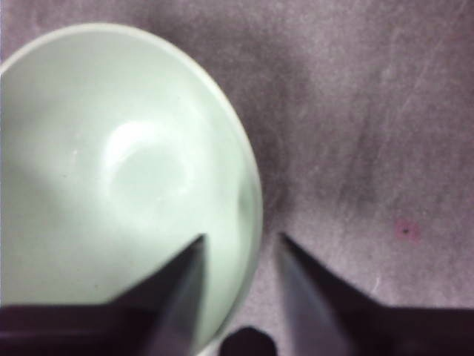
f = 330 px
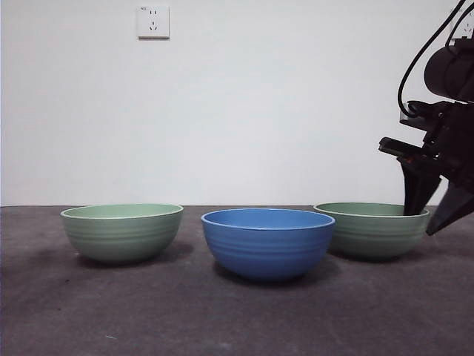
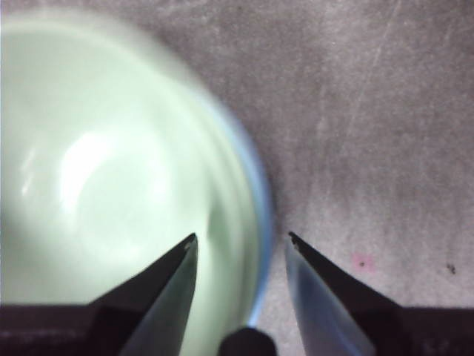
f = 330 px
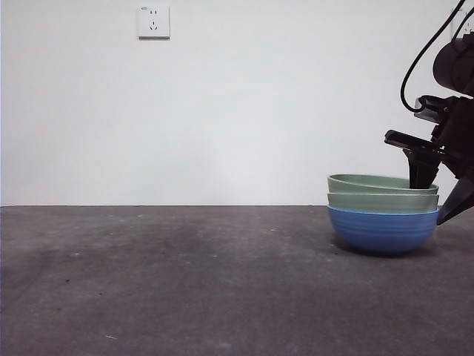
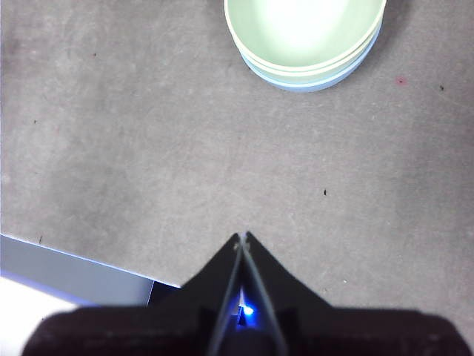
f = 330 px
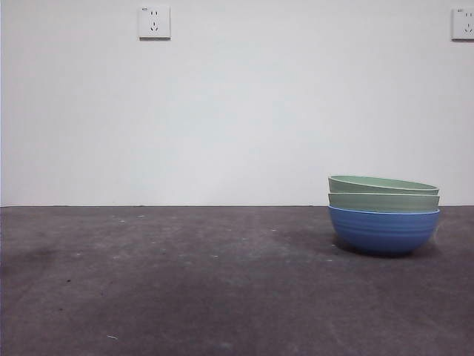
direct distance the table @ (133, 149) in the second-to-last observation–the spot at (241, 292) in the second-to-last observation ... 32 centimeters
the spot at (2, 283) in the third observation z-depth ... 19 centimeters
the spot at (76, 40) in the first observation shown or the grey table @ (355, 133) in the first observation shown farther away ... The grey table @ (355, 133) in the first observation shown
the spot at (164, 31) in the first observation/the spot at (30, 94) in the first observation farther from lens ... The spot at (164, 31) in the first observation
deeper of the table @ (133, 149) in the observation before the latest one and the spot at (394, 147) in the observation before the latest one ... The table @ (133, 149) in the observation before the latest one
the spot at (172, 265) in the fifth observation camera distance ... 37 centimeters
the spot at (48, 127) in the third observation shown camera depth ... 20 centimeters
